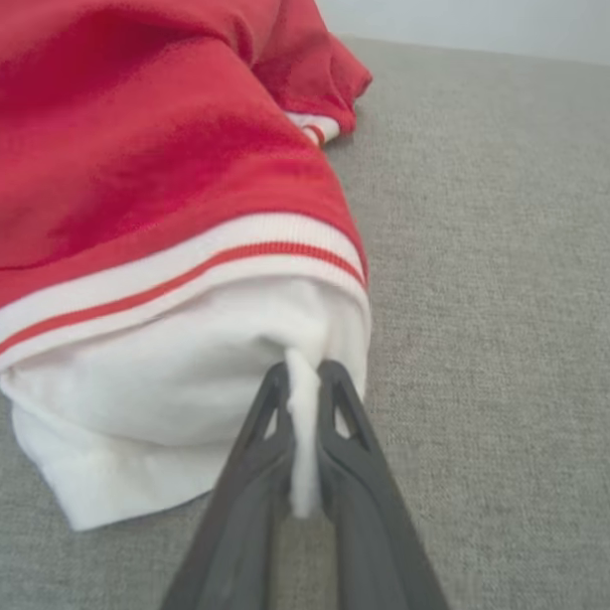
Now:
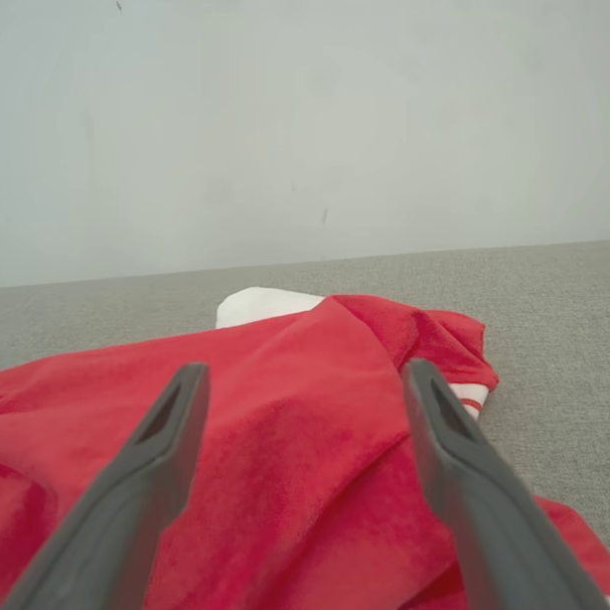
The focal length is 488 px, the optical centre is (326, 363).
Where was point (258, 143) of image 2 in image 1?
out of view
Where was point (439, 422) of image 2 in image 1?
on the gripper
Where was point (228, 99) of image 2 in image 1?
out of view
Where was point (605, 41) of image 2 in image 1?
out of view
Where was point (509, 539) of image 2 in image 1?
on the gripper
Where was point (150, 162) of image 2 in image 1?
out of view
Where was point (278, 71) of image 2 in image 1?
out of view
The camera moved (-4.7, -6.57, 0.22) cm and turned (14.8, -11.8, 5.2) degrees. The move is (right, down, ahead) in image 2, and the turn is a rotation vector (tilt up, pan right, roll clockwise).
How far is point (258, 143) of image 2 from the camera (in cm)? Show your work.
Same point in image 1: out of view, so can't triangulate
Depth by eye ≈ 55.7 cm
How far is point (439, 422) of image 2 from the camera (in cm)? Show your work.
Same point in image 1: it moves with the camera, so can't triangulate
Depth by eye ≈ 9.1 cm
